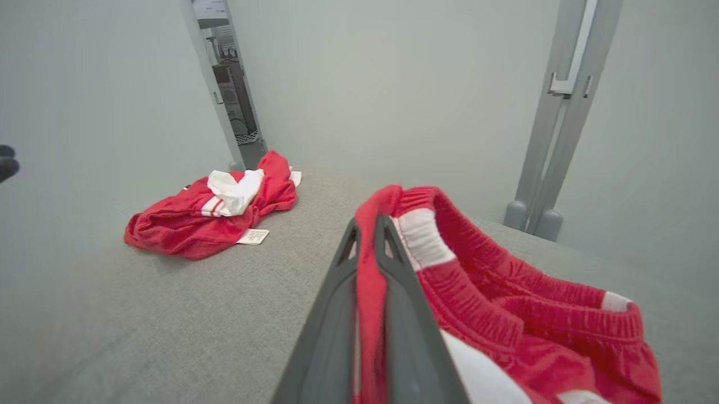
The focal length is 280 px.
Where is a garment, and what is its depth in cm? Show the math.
Position in the image: (195, 222)
Edge pixels: (143, 249), (290, 174)
Size in the image = sqrt((290 - 143)^2 + (249 - 174)^2) = 165 px
Physical size: about 20.7 cm
Depth = focal length * physical size / size in the image = 280 * 20.7 / 165 = 35.1 cm
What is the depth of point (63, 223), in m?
0.644
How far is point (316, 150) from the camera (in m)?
0.968
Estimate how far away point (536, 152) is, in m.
0.536
